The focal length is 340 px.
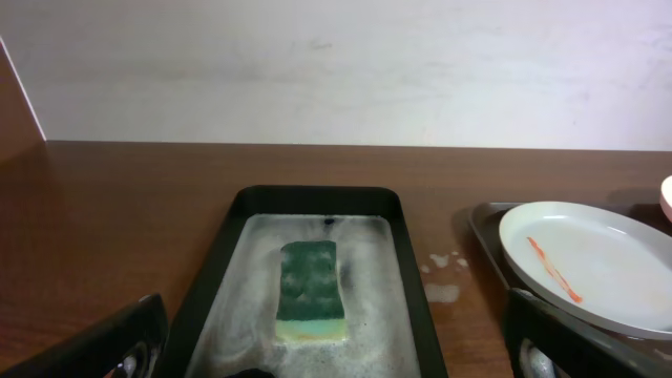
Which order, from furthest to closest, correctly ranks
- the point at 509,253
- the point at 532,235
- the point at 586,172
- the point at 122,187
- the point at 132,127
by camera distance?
the point at 132,127 → the point at 586,172 → the point at 122,187 → the point at 532,235 → the point at 509,253

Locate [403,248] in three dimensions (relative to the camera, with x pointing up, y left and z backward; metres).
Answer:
(-0.060, -0.068, -0.349)

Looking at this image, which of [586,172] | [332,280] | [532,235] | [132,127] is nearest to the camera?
[332,280]

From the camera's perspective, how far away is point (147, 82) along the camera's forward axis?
575mm

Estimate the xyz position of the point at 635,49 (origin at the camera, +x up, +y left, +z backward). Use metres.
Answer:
(0.221, -0.472, -0.533)

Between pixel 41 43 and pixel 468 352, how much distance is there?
0.75 metres

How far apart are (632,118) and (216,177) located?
2.337 feet

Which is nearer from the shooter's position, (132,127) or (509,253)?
(509,253)

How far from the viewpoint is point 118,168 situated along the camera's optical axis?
53.7 cm

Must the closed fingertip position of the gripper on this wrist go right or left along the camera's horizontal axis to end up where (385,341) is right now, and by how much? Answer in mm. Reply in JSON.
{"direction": "right", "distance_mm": 40}

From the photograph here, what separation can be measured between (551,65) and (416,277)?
0.46 m

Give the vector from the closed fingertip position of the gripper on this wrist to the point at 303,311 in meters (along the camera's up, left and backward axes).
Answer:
(-0.060, 0.025, -0.167)

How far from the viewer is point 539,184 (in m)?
0.51

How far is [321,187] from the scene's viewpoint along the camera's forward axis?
41.2 centimetres

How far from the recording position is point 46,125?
2.027 feet

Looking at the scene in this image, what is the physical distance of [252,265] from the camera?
1.138ft

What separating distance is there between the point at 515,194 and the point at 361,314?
0.32 metres

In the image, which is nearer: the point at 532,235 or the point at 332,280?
the point at 332,280

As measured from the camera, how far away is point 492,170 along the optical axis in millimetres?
547

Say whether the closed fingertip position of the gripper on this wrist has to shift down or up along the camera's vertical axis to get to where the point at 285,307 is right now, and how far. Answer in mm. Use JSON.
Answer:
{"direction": "down", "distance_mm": 59}

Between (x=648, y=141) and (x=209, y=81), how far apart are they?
31.01 inches

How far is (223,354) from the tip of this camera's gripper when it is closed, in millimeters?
209

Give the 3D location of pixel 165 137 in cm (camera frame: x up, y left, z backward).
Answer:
(9.7, 31.7, -62.5)

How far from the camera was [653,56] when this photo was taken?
53.8cm

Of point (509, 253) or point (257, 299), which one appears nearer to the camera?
point (257, 299)

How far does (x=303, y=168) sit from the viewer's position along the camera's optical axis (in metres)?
0.55

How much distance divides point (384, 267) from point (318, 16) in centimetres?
39.3
